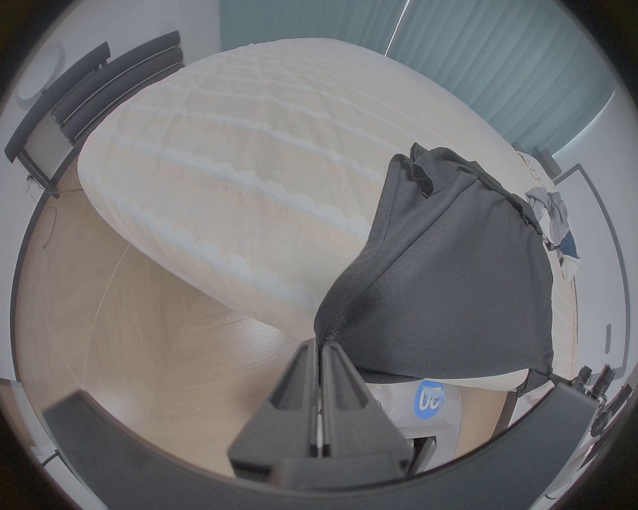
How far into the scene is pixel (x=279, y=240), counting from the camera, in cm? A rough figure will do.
14
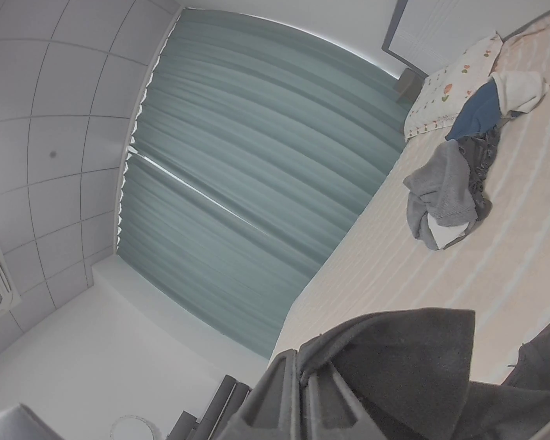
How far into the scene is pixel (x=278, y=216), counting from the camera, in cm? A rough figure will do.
179
